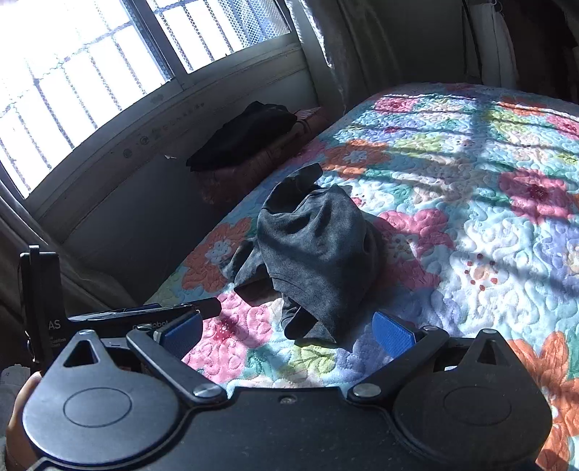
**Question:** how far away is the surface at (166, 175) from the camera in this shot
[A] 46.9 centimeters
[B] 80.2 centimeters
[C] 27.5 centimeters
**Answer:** B

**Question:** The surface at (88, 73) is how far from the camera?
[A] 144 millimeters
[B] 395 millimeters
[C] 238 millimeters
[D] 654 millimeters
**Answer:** D

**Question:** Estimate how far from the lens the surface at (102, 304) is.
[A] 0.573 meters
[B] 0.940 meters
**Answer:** A

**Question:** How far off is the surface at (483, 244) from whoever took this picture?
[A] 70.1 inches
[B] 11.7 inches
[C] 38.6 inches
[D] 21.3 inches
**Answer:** B

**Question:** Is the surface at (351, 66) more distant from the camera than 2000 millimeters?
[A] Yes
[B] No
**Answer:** B

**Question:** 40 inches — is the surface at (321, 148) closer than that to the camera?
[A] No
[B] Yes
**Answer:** B

